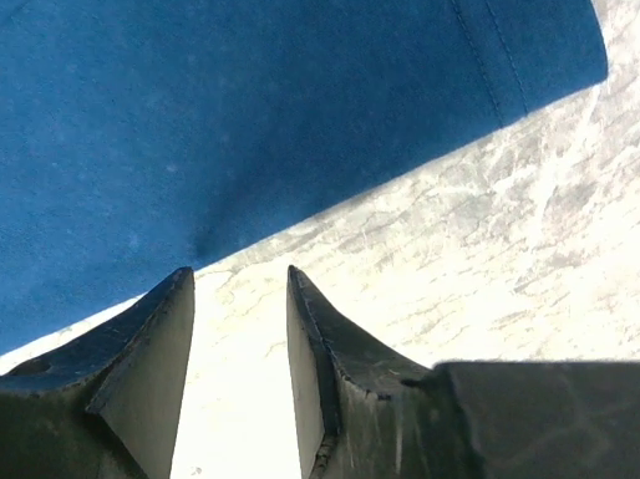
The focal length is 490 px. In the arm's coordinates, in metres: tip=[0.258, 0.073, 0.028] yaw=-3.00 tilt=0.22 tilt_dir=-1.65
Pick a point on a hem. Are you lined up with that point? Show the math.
Hem: at (541, 41)
Spot straight below the gripper: (238, 244)
Offset right in the picture ≈ 0.079 m
Offset up in the picture ≈ 0.066 m
Picture right, in the arm's axes = (cos(yaw), sin(yaw)) = (cos(-3.00), sin(-3.00)) = (-0.990, -0.141)
Picture up, in the arm's axes = (-sin(yaw), cos(yaw)) = (0.141, -0.990)
Move = offset right · picture right + offset up · picture up = 0.079 · (-0.990, -0.141) + 0.066 · (0.141, -0.990) = (-0.069, -0.076) m
Target = tip + move = (0.258, 0.073) + (-0.069, -0.076) = (0.189, -0.003) m
Length of the move = √((-0.069)² + (-0.076)²) = 0.103 m
Lined up (within 0.02 m)? 0.103 ≥ 0.02, so no
